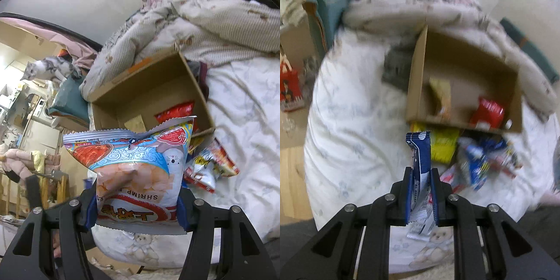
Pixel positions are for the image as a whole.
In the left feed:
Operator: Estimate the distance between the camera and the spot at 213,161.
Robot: 21.0 cm.
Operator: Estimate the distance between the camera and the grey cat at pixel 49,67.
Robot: 57.7 cm.
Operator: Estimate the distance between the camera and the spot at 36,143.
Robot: 200.8 cm.
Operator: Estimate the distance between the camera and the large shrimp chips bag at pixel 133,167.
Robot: 8.3 cm.
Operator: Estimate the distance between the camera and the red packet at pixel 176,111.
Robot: 28.3 cm.
